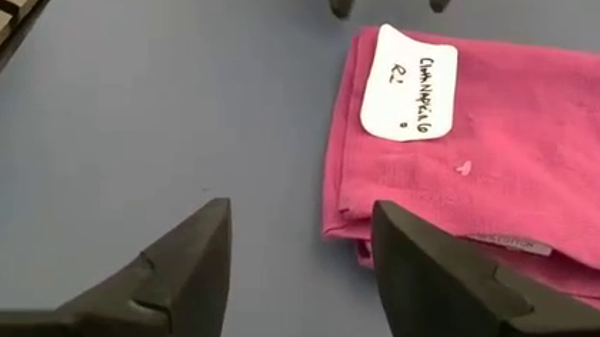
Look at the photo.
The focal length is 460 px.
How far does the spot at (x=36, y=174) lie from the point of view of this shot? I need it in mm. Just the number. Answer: 159
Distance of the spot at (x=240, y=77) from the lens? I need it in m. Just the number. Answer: 0.194
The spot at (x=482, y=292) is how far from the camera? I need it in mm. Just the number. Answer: 68
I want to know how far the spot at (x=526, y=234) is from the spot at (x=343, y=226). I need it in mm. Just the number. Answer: 55
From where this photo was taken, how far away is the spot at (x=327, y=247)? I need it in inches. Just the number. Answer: 6.0
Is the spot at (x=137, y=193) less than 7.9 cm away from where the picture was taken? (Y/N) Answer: N.
